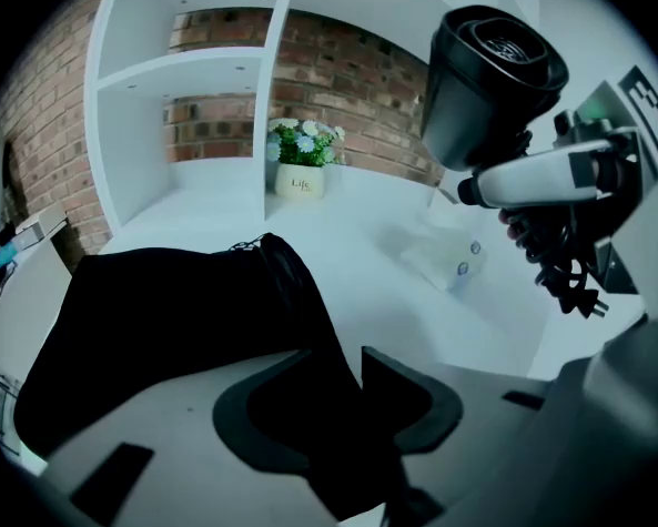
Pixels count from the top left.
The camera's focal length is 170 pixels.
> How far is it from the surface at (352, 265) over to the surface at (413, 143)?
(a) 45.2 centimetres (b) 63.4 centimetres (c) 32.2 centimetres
(b) 63.4 centimetres
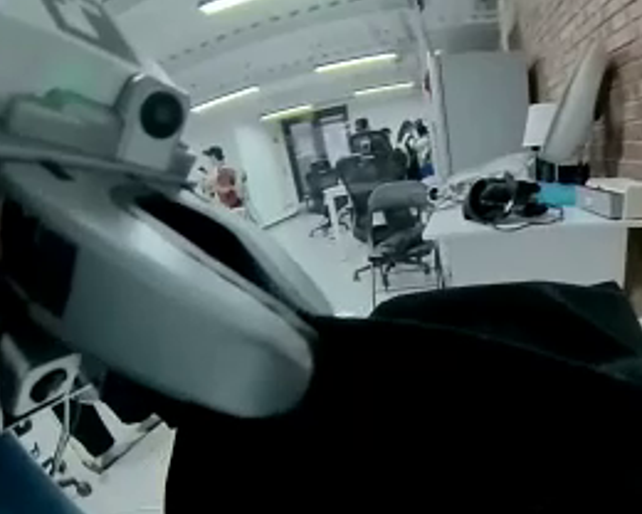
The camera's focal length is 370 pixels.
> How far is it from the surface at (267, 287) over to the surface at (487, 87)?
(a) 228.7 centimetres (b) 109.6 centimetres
(a) 228.7 centimetres
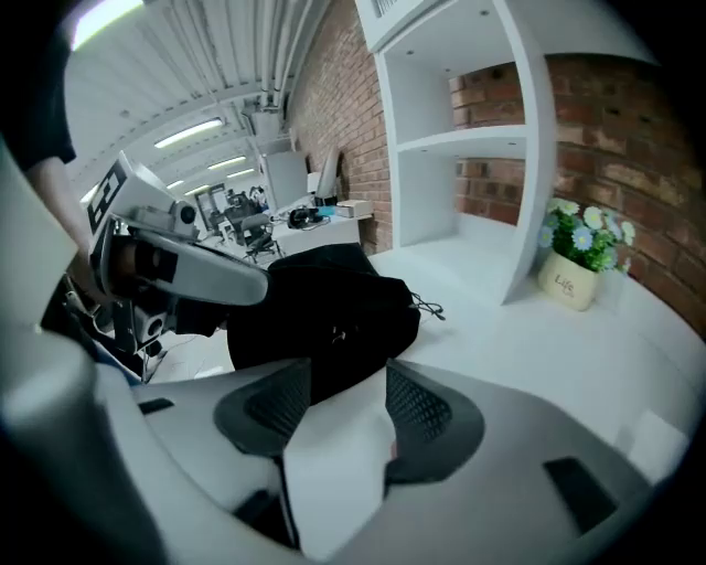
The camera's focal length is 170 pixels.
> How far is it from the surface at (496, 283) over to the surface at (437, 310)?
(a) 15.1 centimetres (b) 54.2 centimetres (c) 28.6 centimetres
(a) 15.1 centimetres
